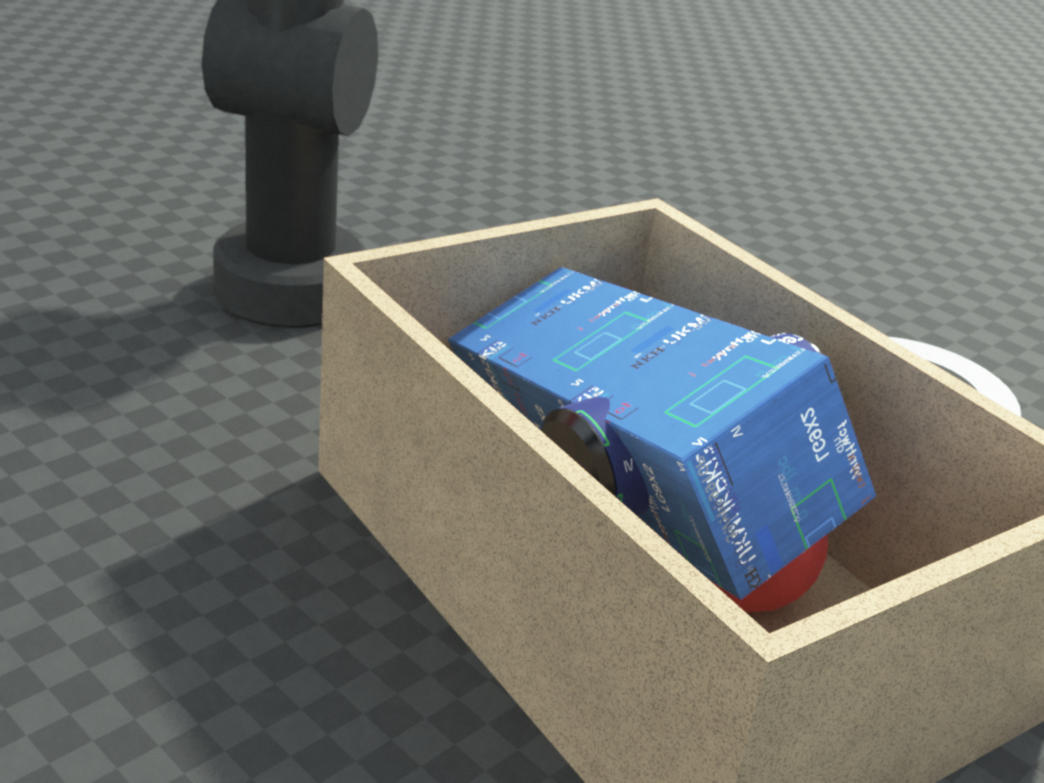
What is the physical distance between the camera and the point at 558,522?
1.549ft

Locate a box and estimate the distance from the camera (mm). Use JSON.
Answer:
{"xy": [686, 417], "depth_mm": 490}

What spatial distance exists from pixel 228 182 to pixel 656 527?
0.548m

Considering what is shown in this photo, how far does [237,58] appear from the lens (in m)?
0.707

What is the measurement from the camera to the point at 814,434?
0.493m

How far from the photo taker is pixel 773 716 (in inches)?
16.07

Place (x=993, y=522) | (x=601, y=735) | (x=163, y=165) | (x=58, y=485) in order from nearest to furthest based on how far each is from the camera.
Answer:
(x=601, y=735), (x=993, y=522), (x=58, y=485), (x=163, y=165)

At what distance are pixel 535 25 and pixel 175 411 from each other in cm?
85.5

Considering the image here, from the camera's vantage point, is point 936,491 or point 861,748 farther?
point 936,491

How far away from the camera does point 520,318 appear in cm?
62.9

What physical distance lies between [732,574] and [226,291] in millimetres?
406

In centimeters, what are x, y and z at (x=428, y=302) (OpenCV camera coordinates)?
(-4.6, -4.4, 62.9)

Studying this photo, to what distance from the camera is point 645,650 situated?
44.2 centimetres

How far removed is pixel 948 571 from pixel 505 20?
43.20 inches

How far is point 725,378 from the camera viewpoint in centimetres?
50.2

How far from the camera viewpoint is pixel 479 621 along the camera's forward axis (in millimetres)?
542

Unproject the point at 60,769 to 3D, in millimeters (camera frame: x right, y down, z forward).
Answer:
(-171, 140, 477)

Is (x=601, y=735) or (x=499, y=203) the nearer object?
(x=601, y=735)
